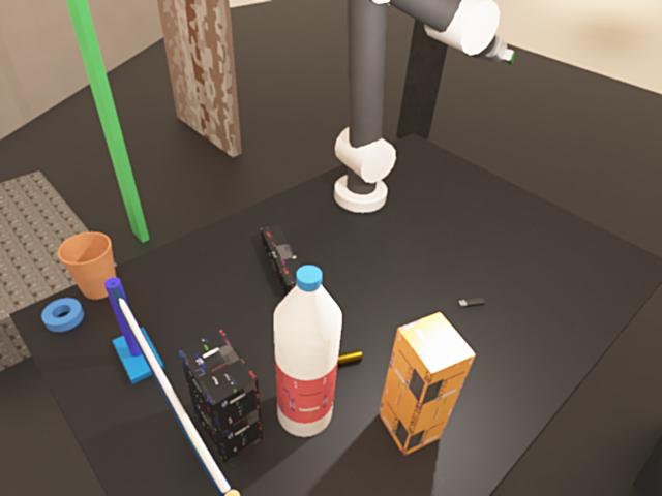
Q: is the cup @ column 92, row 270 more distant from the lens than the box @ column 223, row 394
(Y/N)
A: Y
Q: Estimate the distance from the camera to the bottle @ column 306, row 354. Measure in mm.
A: 600 millimetres
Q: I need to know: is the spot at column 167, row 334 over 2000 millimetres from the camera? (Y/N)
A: N
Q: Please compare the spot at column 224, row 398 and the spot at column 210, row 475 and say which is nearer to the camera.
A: The spot at column 210, row 475
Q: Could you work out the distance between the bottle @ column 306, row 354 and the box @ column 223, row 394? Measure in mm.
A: 118 millimetres
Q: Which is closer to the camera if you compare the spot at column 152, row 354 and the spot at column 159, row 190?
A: The spot at column 152, row 354
